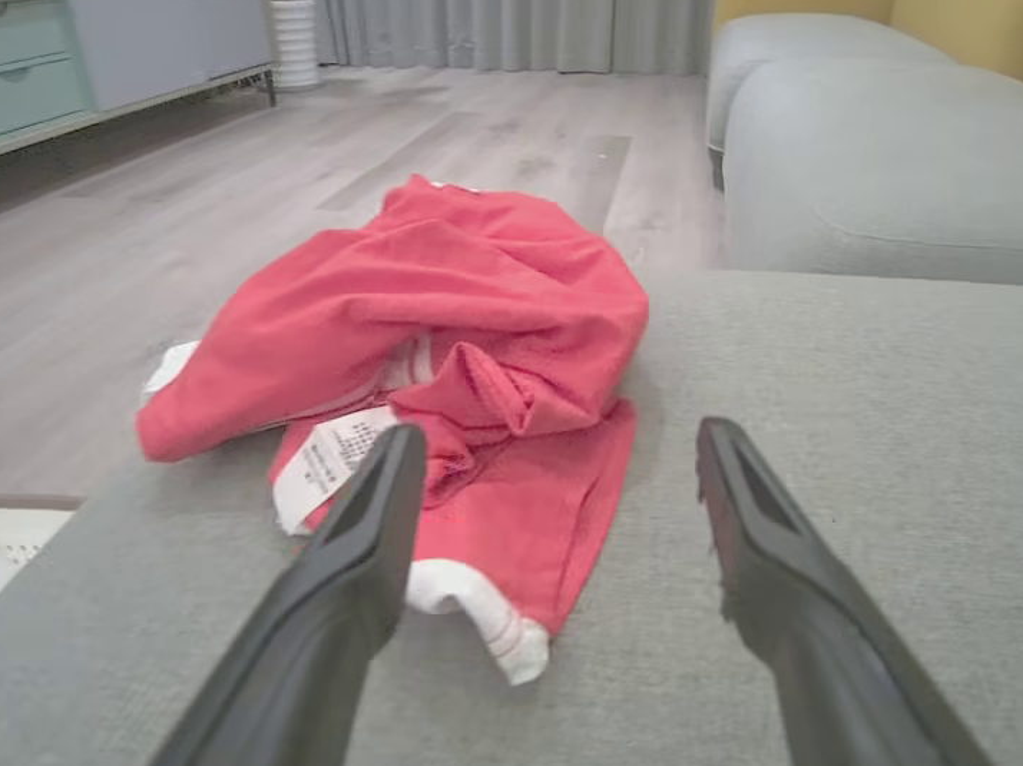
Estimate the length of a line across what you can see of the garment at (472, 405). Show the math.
Actual span ≈ 19.1 cm
Opposite edges: (258, 274), (618, 494)
Span in the image = √((618 - 258)² + (494 - 274)²) = 422 px
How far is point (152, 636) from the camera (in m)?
0.240
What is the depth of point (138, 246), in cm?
153.3
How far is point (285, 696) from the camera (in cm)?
6.4
